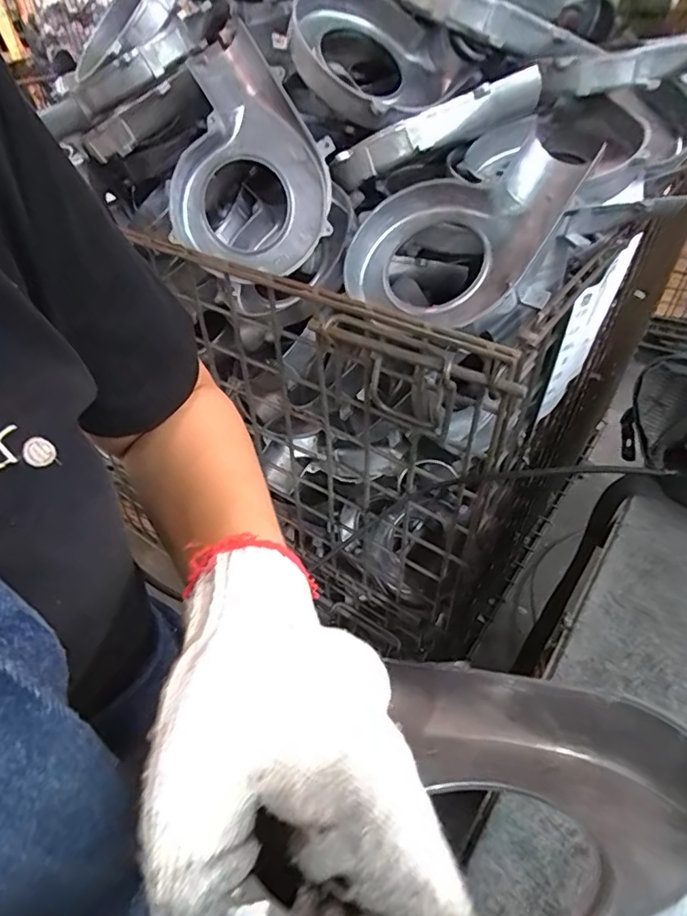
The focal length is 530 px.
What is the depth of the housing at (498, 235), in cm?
45.2
